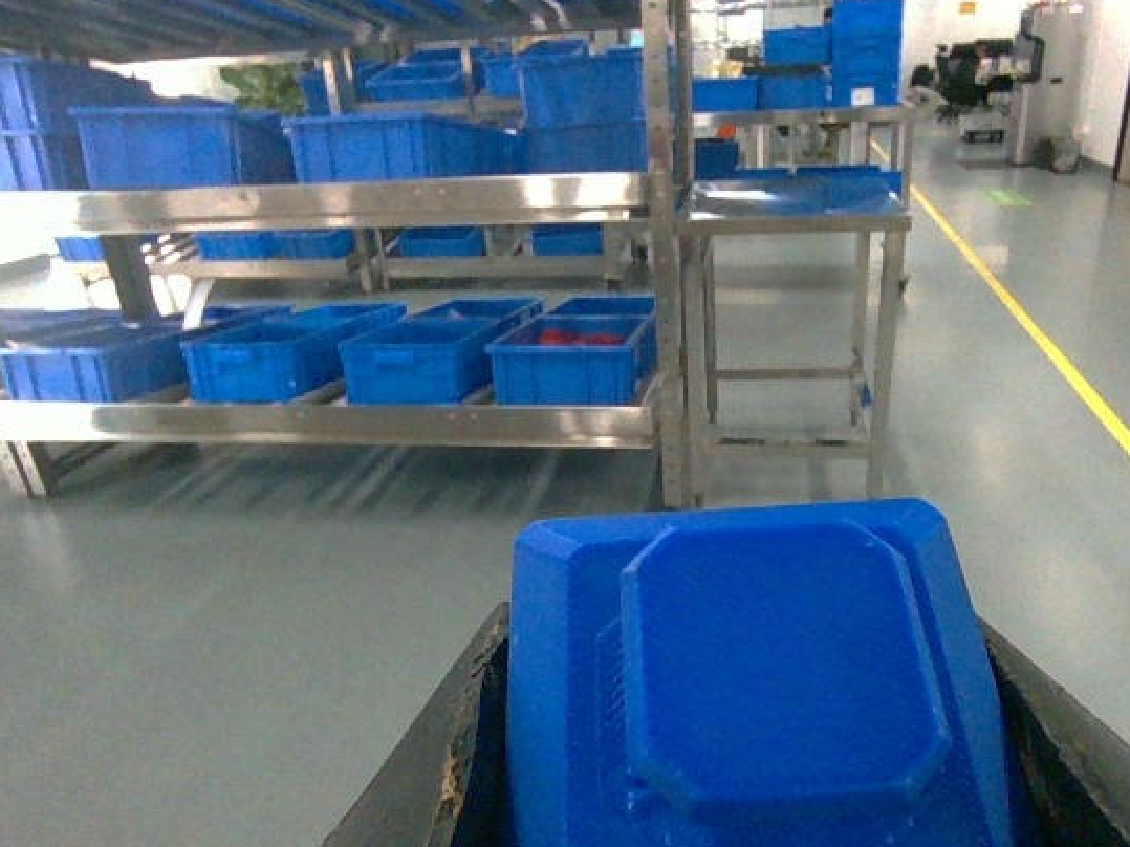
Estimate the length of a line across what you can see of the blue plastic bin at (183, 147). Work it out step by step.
True size ~ 17.2 cm
Opposite edges: (182, 107), (184, 186)
Size in the image = sqrt((184 - 182)**2 + (186 - 107)**2) = 79 px
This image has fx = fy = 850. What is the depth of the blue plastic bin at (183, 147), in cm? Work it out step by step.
Distance from the camera = focal length * true size / size in the image = 850 * 17.2 / 79 = 185.1 cm
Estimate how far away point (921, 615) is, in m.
0.08
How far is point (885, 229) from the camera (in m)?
1.91
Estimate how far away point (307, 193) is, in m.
1.88
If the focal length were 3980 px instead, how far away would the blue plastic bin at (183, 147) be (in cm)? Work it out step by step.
Distance from the camera = focal length * true size / size in the image = 3980 * 17.2 / 79 = 866.5 cm
